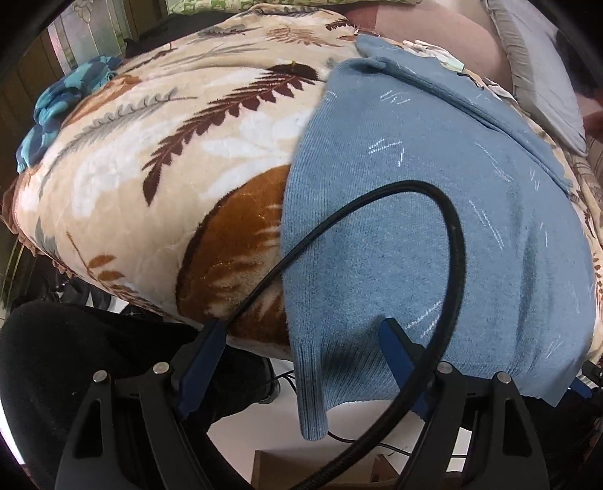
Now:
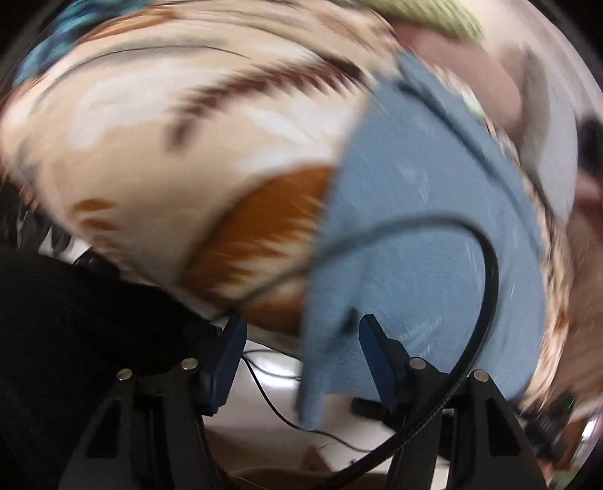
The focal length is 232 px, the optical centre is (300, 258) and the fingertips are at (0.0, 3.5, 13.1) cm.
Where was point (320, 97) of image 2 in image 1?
[272, 107]
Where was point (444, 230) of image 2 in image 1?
[420, 196]
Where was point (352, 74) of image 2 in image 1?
[304, 76]
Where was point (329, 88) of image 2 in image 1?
[281, 96]
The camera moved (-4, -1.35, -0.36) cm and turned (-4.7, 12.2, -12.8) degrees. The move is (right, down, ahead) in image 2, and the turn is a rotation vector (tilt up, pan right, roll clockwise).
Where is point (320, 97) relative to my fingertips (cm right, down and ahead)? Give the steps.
Match in image 1: (272, 107)
Lens distortion: significant, but it mostly cancels in the depth
Without the rotation = (272, 107) rotated by (4.7, -12.2, 12.8) degrees = (258, 64)
Disparity in x = 258 - 320 = -62 px
Pixels from centre = 258 - 300 = -42 px
Depth = (focal length × move right - pixels from centre × move ahead) / disparity = (232 × (-4) - (-42) × (-0.36)) / (-62) = (-928 - 15.12) / (-62) = -943.12 / (-62) = 15.2 cm
Right of the camera ≈ 1.6 cm
Down from the camera ≈ -12.9 cm
From the fingertips = (right, down, depth) - fingertips = (1.6, -12.9, 15.2) - (0.0, 3.5, 13.1) = (1.6, -16.4, 2.1) cm
Is that point where the fingertips would close? no
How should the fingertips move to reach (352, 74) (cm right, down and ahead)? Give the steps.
Match in image 1: (304, 76)
Lens distortion: significant, but it mostly cancels in the depth
Without the rotation = (304, 76) rotated by (4.7, -12.2, 12.8) degrees = (299, 43)
Disparity in x = 299 - 352 = -53 px
Pixels from centre = 299 - 300 = -1 px
Depth = (focal length × move right - pixels from centre × move ahead) / disparity = (232 × (-4) - (-1) × (-0.36)) / (-53) = (-928 - 0.36) / (-53) = -928.36 / (-53) = 17.5 cm
Right of the camera ≈ 5.2 cm
Down from the camera ≈ -18.7 cm
From the fingertips = (right, down, depth) - fingertips = (5.2, -18.7, 17.5) - (0.0, 3.5, 13.1) = (5.2, -22.2, 4.4) cm
Is that point where the fingertips would close? no
